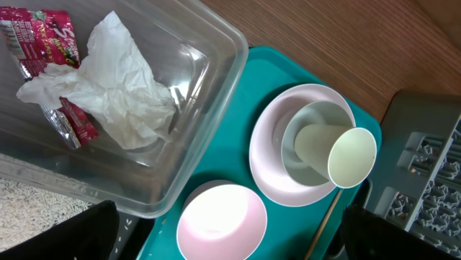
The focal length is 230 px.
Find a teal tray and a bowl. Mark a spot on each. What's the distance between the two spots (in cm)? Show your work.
Teal tray: pixel (272, 73), depth ≈ 33.3 cm
Bowl: pixel (223, 219), depth ≈ 33.7 cm
Gap in the image plane ≈ 22.1 cm
Depth gap = 33.7 − 33.3 = 0.4 cm
Distance = √(gap in the image plane² + depth gap²) = √(22.1² + 0.4²) = 22.1 cm
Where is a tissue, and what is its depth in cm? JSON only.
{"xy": [112, 87], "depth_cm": 24.0}
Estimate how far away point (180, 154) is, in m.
0.298
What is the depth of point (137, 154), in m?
0.291
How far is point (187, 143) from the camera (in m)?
0.297
